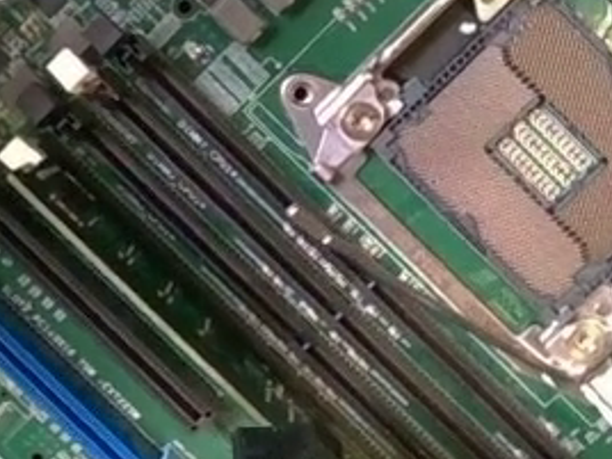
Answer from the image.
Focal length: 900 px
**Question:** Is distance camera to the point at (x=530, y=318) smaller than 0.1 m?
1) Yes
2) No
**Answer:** 2

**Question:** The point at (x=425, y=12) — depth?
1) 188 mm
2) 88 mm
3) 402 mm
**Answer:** 1

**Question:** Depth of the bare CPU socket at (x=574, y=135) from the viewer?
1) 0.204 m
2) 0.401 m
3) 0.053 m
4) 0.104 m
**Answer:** 1

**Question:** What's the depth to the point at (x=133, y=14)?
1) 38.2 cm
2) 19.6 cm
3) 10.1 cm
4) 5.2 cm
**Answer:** 2

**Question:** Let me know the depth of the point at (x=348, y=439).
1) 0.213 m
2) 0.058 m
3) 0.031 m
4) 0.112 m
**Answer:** 1

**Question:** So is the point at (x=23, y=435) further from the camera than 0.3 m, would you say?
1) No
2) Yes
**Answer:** 1

